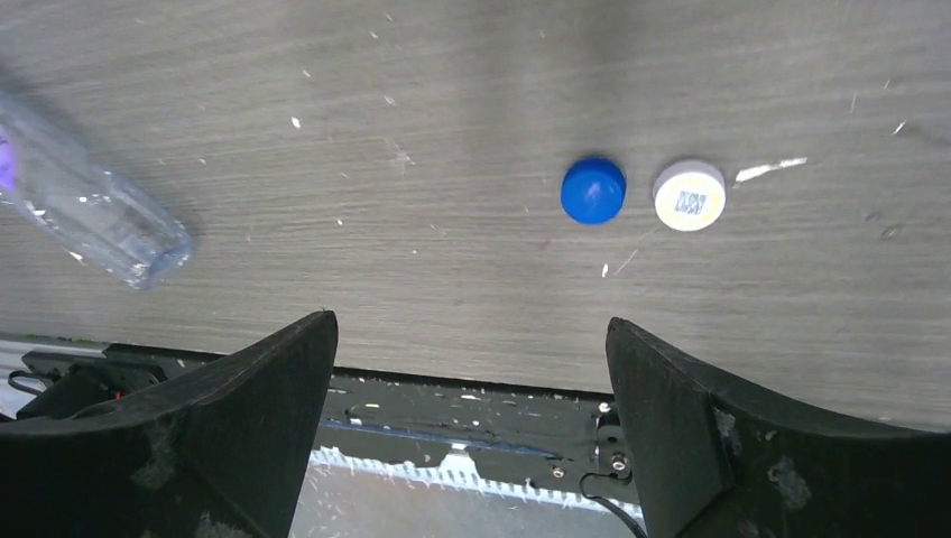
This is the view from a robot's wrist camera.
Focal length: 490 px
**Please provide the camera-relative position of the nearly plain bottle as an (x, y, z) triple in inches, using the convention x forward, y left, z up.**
(11.9, 8.9, 1.0)

